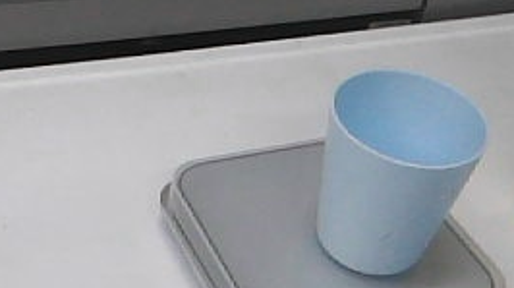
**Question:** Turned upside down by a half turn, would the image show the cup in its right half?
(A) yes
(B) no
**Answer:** (B)

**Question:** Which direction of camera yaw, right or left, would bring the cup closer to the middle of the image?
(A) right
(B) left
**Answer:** (A)

